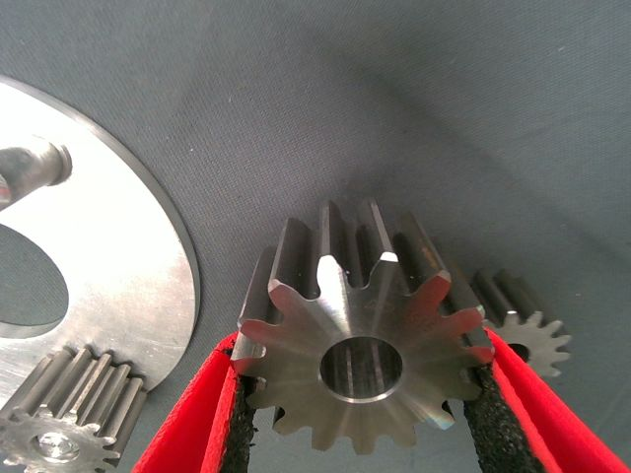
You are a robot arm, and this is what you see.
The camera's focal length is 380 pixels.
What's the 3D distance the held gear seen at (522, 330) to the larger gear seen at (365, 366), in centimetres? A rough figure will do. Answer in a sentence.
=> The distance from the held gear seen at (522, 330) to the larger gear seen at (365, 366) is 7 cm.
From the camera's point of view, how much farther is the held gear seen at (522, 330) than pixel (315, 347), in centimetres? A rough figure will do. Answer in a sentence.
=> Subtracting the depth of pixel (315, 347) from that of the held gear seen at (522, 330) gives 5 cm.
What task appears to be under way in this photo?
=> A gripper appears to be handling a metal gear, possibly as part of an assembly task.
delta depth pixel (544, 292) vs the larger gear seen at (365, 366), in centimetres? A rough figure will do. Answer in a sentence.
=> The additional distance from the camera to pixel (544, 292), beyond the larger gear seen at (365, 366), is 7 cm.
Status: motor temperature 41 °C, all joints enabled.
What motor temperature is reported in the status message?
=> 41 °C
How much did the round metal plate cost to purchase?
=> The price of the plate cannot be determined from the photo.
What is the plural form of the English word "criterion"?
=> Criteria
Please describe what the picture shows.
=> The picture shows a toothed metal gear between two red and black gripper fingers, with two other gears and a round metal plate with a post and a hole resting on a dark grey surface.
